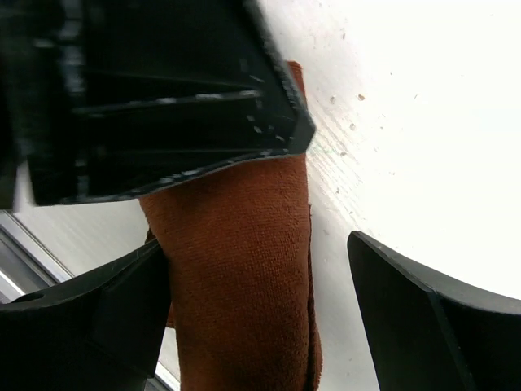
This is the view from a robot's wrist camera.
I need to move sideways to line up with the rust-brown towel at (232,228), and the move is 1.1 cm to the left.
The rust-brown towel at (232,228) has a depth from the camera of 11.5 cm.
